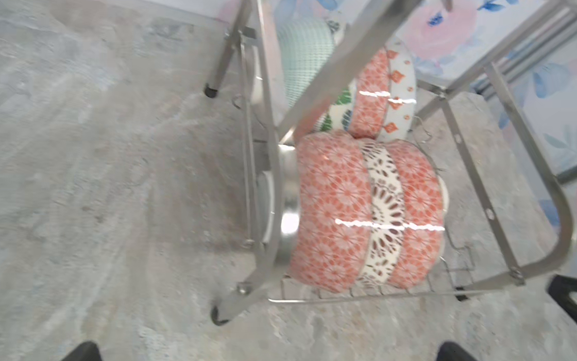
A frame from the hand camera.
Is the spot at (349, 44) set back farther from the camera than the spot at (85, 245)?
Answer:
No.
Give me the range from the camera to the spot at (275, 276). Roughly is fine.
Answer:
About 209mm.
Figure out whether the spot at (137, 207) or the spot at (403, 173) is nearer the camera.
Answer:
The spot at (403, 173).
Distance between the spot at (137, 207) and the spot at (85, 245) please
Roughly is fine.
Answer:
About 49mm.
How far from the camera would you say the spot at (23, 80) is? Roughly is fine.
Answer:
About 298mm.
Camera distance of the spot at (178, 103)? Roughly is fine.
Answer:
About 367mm.
